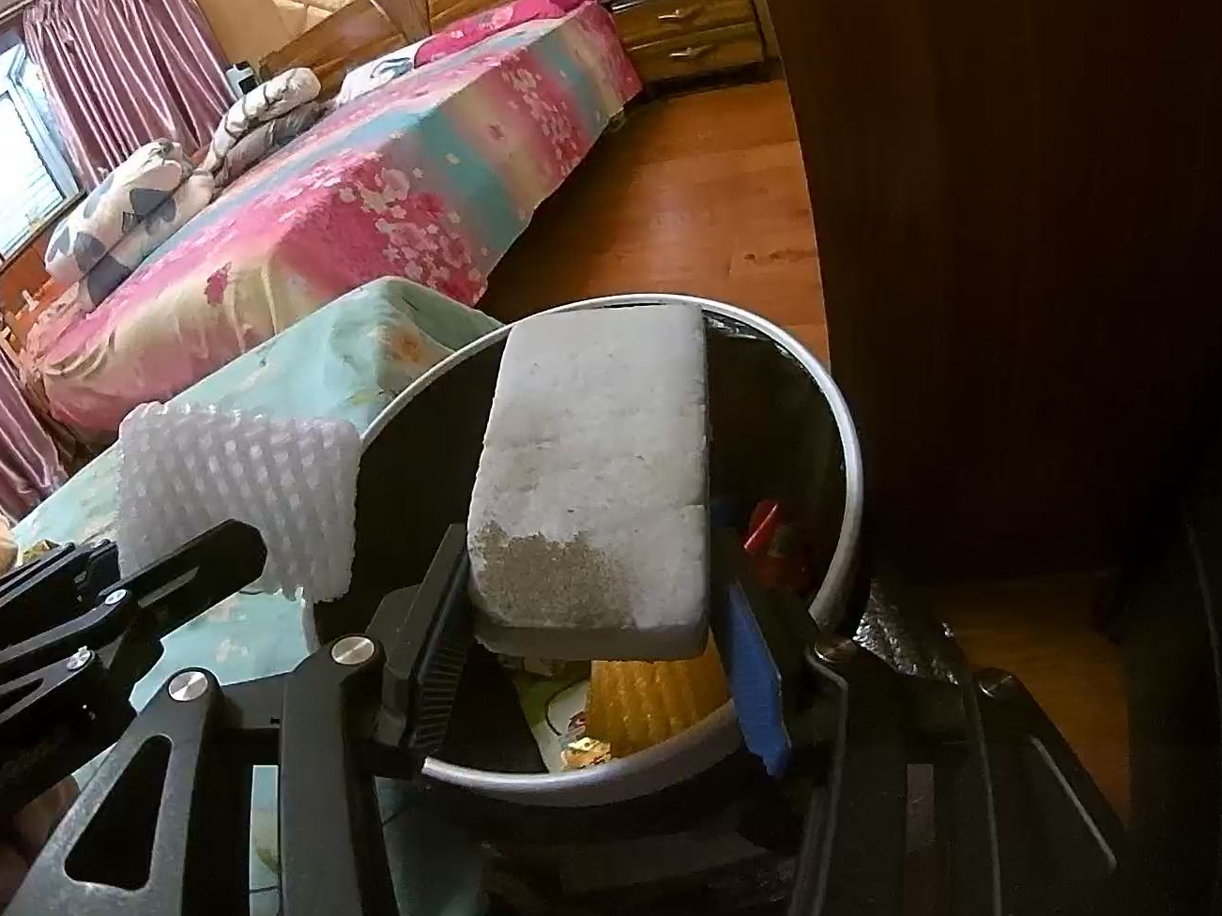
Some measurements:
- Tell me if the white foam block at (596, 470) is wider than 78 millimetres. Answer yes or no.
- no
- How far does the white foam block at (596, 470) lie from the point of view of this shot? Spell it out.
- one hundred eight millimetres
